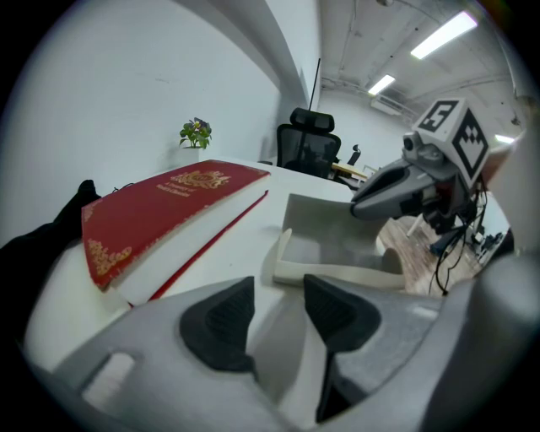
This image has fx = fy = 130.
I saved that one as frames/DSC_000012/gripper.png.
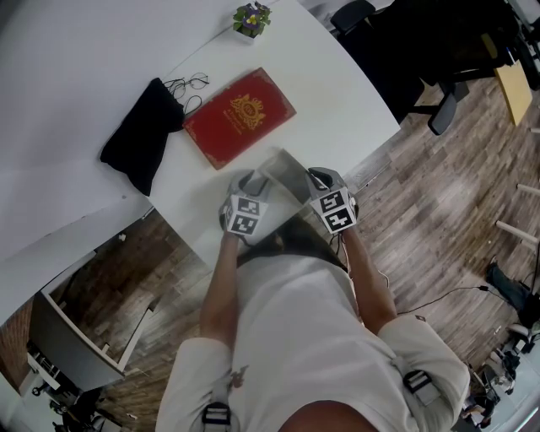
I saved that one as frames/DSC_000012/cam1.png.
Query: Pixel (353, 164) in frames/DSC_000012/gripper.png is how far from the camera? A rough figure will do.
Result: 247 cm.
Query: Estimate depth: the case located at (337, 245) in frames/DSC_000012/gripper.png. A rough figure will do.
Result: 16 cm.
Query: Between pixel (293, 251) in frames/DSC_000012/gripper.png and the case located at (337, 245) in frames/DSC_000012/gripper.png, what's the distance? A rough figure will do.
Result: 7 cm.
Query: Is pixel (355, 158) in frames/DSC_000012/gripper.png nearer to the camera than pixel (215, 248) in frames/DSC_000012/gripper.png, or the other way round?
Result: Pixel (215, 248) in frames/DSC_000012/gripper.png.
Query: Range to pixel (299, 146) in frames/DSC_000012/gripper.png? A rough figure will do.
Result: 90 cm.
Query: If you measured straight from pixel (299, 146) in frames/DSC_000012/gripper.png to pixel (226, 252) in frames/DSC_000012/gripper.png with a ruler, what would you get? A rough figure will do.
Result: 99 cm.
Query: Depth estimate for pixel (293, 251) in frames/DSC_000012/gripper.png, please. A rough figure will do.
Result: 14 cm.
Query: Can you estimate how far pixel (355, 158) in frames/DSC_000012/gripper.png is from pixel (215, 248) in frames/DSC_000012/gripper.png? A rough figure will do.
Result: 321 cm.
